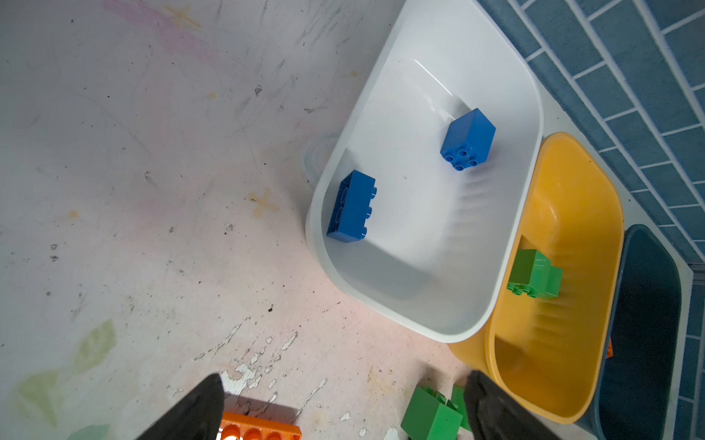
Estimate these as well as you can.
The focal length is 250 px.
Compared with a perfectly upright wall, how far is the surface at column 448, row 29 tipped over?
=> About 3°.
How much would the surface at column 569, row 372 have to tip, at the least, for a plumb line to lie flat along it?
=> About 1°.
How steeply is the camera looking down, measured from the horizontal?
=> About 65°.
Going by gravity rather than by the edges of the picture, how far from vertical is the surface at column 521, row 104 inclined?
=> About 14°.
